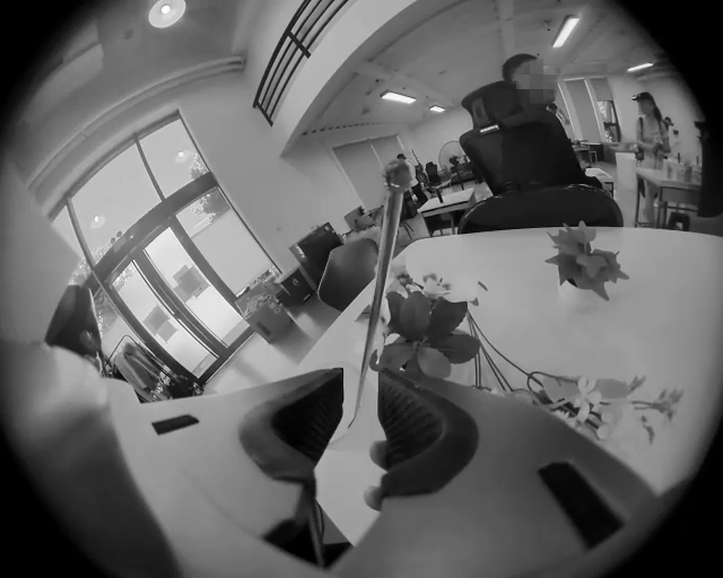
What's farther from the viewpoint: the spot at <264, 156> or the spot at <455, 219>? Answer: The spot at <264, 156>.
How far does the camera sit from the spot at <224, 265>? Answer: 235 cm.
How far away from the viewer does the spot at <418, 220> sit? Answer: 367 cm.
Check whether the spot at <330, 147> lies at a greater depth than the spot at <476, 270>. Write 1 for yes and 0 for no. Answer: 1
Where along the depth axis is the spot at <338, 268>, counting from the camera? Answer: 73 cm.
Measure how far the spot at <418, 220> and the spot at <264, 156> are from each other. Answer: 336 cm.
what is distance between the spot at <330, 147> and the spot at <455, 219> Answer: 312 cm.
